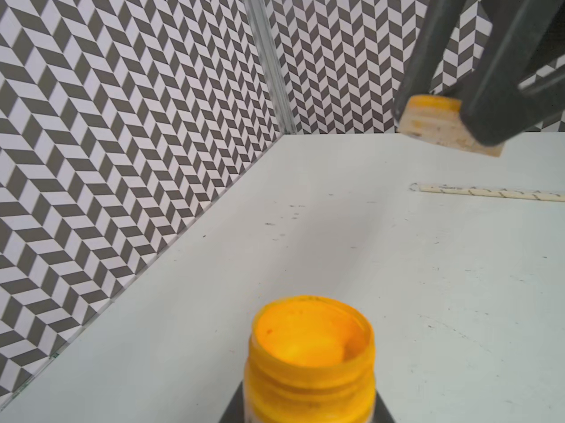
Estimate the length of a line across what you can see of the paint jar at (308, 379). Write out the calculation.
True span ≈ 3.2 cm
Edge pixels: (244, 379), (374, 379)
Span in the image = 374 - 244 = 130 px
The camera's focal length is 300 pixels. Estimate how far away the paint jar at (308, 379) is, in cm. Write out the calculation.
Distance from the camera = focal length × true span / span in the image = 300 × 3.2 / 130 = 7.4 cm
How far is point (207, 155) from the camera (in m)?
0.594
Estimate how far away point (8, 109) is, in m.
0.348
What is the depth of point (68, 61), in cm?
38.8
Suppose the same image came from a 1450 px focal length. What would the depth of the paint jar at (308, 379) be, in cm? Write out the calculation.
Distance from the camera = focal length × true span / span in the image = 1450 × 3.2 / 130 = 35.7 cm
